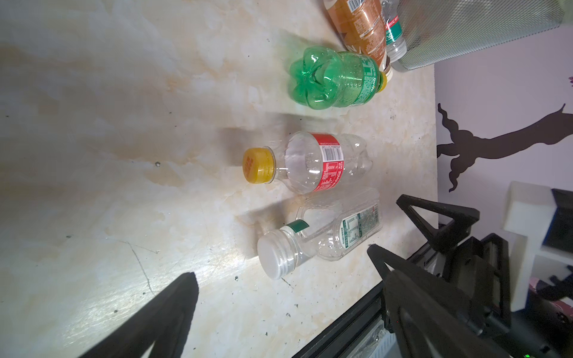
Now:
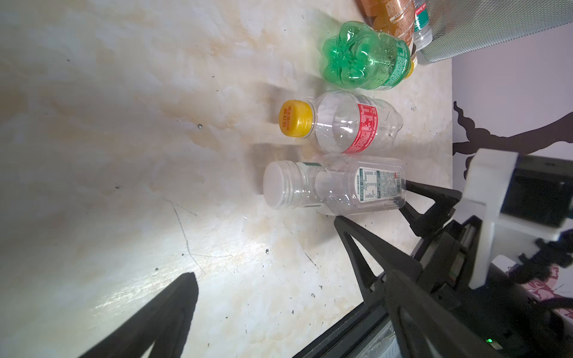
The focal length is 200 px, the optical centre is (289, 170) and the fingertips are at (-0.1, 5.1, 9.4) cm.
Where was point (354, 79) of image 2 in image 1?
[320, 102]
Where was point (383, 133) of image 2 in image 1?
[352, 165]
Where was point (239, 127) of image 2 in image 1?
[201, 159]
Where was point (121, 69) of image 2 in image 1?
[66, 118]
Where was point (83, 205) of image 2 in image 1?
[32, 259]
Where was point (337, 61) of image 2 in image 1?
[304, 84]
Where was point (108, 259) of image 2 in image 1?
[62, 309]
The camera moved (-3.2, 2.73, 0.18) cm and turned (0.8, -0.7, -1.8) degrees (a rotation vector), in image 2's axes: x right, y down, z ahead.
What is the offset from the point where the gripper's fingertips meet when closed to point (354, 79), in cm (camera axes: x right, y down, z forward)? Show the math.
Match in image 1: (320, 102)
Lens distortion: small
Corrected for the turn = (320, 102) rotated by (-0.8, 0.7, 1.8) degrees = (324, 106)
Disparity in x = 324 - 354 = -30 px
Pixels from centre = 324 - 289 = 35 px
Depth = (focal length * move right - pixels from centre * move ahead) / disparity = (200 * (-3.2) - 35 * 0.18) / (-30) = (-640 - 6.3) / (-30) = -646.3 / (-30) = 21.5 cm
Right of the camera ~ 6.9 cm
Down from the camera ~ -9.2 cm
From the fingertips = (right, down, depth) - fingertips = (6.9, -9.2, 21.5) - (-0.1, 5.1, 9.4) = (7.0, -14.3, 12.1) cm
Would the fingertips close on that exact spot? no
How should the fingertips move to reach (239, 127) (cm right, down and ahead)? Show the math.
Match in image 1: (201, 159)
Lens distortion: small
Corrected for the turn = (201, 159) rotated by (-0.8, 0.7, 1.8) degrees = (204, 159)
Disparity in x = 204 - 239 = -35 px
Pixels from centre = 204 - 289 = -85 px
Depth = (focal length * move right - pixels from centre * move ahead) / disparity = (200 * (-3.2) - (-85) * 0.18) / (-35) = (-640 - (-15.3)) / (-35) = -624.7 / (-35) = 17.8 cm
Right of the camera ~ -4.5 cm
Down from the camera ~ -3.6 cm
From the fingertips = (right, down, depth) - fingertips = (-4.5, -3.6, 17.8) - (-0.1, 5.1, 9.4) = (-4.4, -8.7, 8.4) cm
Would the fingertips close on that exact spot? no
